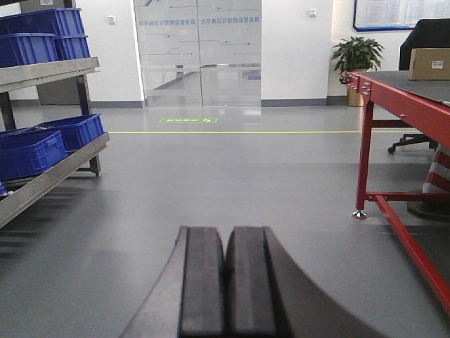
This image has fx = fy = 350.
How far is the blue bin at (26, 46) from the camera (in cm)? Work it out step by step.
Actual span ≈ 14.6 cm
Edges: (25, 33), (29, 63)
Span in the image = √((29 - 25)² + (63 - 33)²) = 30 px
Depth = focal length · actual span / span in the image = 350 · 14.6 / 30 = 170.3 cm
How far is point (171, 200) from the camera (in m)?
2.260
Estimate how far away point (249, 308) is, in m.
0.084
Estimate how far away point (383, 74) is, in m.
2.081
